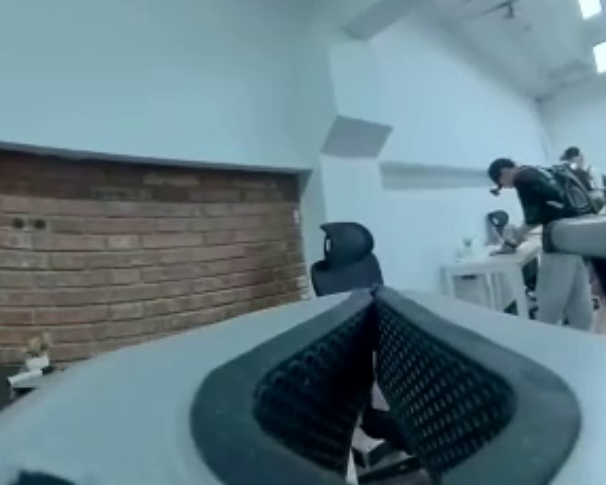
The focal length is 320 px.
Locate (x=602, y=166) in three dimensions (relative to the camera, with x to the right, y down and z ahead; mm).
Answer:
(5166, -931, 4045)

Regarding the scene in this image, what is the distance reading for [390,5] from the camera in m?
1.188

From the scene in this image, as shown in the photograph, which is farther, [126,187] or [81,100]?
[126,187]

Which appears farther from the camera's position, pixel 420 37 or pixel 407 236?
pixel 420 37

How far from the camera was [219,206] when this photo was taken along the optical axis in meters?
1.354

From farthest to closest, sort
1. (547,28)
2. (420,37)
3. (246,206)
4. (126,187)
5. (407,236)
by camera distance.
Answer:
(547,28), (420,37), (407,236), (246,206), (126,187)

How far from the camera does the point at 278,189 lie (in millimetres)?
1528

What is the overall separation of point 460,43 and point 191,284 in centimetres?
369.0

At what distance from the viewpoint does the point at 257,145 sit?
4.343 ft

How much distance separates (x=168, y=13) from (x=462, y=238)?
2.581 metres

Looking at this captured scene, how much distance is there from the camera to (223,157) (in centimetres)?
123.4

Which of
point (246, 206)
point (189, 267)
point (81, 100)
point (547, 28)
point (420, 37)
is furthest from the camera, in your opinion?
point (547, 28)

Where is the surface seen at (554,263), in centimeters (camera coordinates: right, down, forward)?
(163.1, 25.2, 181.0)

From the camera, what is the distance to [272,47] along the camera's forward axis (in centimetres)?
137.2

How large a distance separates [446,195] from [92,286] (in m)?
2.376

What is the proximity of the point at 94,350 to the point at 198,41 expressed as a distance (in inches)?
48.08

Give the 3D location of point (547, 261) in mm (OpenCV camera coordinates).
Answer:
(1614, 236, 1853)

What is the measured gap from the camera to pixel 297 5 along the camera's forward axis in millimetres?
1467

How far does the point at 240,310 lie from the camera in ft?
4.571

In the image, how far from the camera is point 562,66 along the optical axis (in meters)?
3.667

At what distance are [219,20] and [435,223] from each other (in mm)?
1966

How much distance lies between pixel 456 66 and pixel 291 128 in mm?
2468

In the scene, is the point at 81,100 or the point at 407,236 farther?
the point at 407,236
